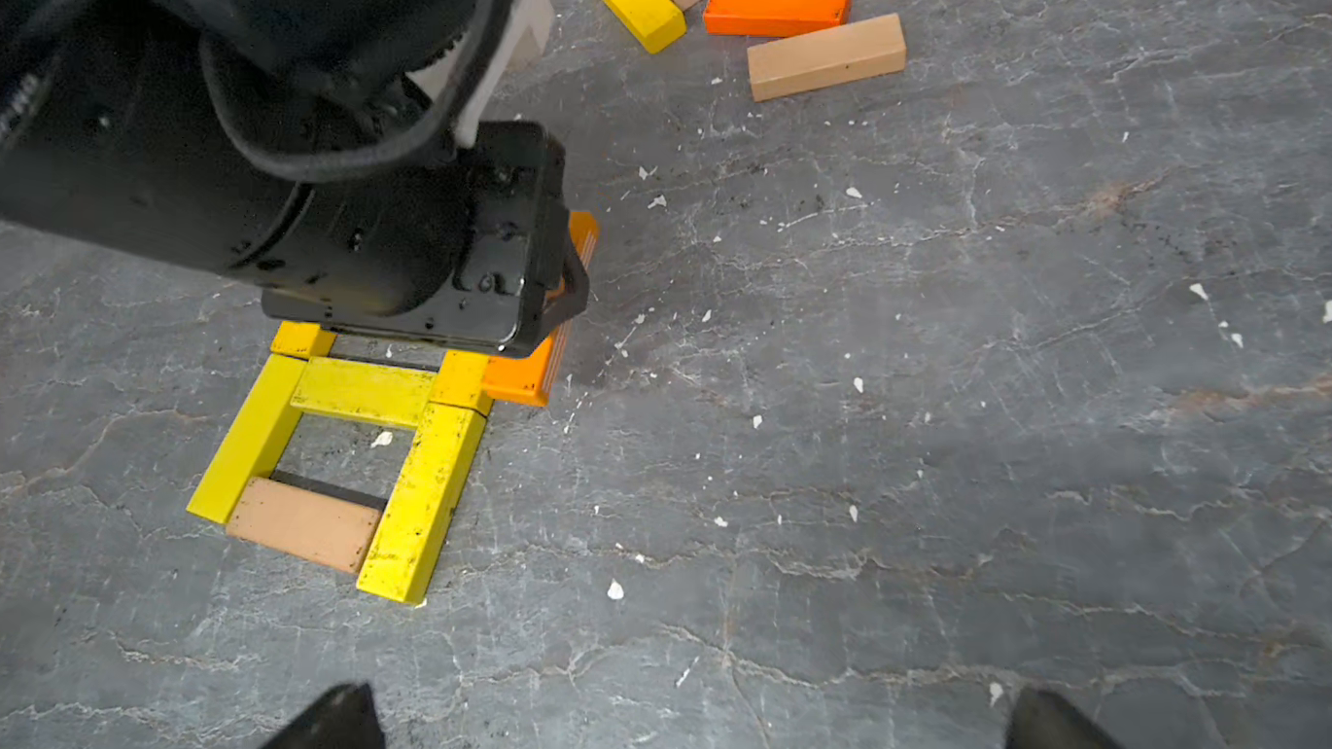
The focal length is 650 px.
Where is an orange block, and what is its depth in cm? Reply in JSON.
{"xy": [752, 10], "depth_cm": 41.4}
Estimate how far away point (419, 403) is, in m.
0.34
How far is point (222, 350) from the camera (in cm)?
41.5
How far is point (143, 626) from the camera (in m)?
0.34
